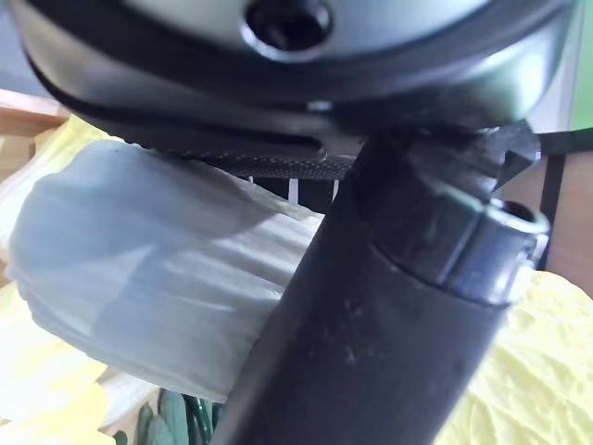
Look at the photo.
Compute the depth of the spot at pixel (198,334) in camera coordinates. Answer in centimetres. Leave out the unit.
7.0
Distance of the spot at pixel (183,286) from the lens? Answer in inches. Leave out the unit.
2.8
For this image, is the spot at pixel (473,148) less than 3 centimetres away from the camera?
no
